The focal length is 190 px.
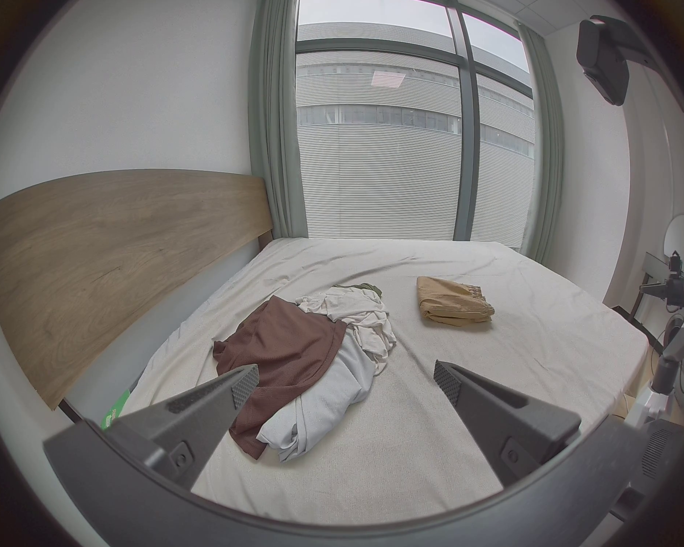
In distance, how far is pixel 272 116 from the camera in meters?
1.002

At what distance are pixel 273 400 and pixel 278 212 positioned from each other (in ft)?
4.283

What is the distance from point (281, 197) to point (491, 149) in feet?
5.735

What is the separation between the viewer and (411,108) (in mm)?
1131

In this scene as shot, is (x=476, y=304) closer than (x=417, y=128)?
Yes

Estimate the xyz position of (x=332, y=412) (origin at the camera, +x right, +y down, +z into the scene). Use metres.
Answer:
(-0.015, 0.227, 0.265)

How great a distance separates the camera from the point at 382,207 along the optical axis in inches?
57.12

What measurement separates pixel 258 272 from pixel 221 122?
33.96 inches

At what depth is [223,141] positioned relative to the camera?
79.4cm

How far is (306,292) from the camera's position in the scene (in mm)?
673

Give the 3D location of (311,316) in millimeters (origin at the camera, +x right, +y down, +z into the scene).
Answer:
(-81, 114, 490)

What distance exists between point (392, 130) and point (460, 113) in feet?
2.176

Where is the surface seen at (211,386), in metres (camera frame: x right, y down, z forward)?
(-0.054, 0.047, 0.061)

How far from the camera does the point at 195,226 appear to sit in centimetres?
59.0

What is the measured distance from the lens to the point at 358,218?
1479 mm

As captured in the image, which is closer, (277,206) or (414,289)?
(414,289)

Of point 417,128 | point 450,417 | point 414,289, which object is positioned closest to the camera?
point 450,417

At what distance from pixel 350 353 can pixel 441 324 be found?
0.985ft

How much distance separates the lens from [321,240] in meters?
1.353

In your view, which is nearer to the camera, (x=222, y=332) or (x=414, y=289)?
(x=222, y=332)

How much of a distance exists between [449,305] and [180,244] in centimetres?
89.4

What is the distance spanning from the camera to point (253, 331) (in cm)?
39.6

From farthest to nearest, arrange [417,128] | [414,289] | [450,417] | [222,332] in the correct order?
[417,128] > [414,289] > [222,332] > [450,417]
